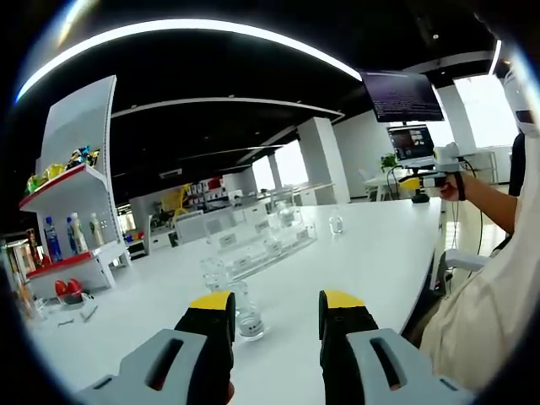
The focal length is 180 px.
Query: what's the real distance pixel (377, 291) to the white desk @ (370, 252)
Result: 0.16 meters
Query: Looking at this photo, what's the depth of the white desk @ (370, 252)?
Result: 0.39 meters
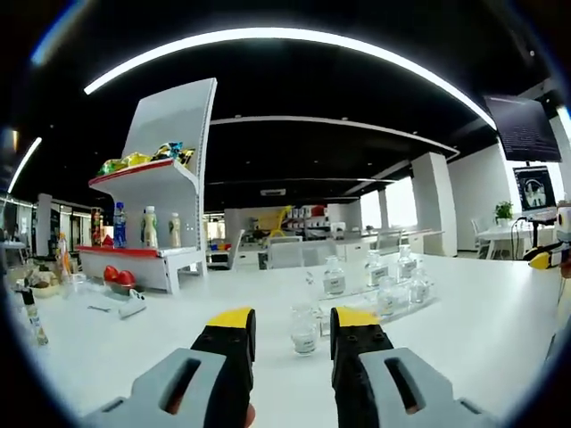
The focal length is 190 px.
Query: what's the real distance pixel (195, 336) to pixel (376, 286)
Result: 0.42 meters
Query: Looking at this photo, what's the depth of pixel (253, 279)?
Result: 0.87 meters
